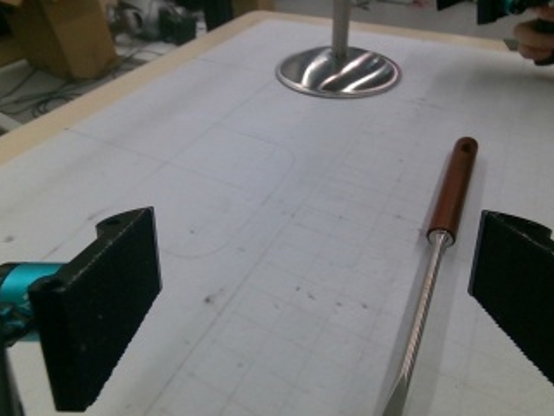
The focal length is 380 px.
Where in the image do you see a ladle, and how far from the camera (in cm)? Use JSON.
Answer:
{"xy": [452, 201], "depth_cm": 24.5}

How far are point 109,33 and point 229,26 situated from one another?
202.9cm

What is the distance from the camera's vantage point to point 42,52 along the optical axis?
1.995m

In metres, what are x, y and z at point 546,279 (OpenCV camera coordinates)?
(0.053, 0.014, 0.073)

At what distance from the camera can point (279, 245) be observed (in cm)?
24.7

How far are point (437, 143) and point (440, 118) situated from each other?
47mm

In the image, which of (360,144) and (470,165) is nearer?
(470,165)

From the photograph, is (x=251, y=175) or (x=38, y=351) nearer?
(x=38, y=351)

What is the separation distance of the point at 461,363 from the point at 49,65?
2436 millimetres

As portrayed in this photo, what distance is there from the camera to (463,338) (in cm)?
19.6

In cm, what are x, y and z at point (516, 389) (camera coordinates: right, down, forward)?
(11.4, 8.6, 17.6)

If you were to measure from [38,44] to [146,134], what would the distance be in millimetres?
2109

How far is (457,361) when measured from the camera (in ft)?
0.612

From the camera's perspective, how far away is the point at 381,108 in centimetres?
38.3

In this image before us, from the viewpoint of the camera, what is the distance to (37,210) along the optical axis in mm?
280

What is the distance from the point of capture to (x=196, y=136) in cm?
35.2

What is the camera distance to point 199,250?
0.806 feet

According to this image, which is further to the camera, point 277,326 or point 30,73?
point 30,73
